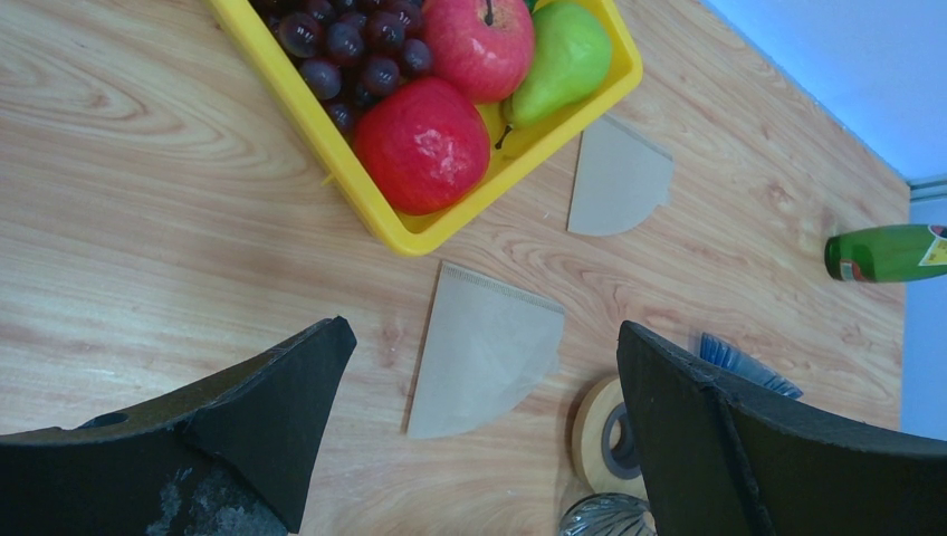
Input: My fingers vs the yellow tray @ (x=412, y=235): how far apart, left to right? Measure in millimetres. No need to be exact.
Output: Left 36 mm.
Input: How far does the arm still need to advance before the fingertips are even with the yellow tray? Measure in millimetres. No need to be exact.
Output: About 97 mm.
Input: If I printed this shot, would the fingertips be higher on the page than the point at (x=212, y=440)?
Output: Yes.
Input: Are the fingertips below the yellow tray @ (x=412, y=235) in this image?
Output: Yes.
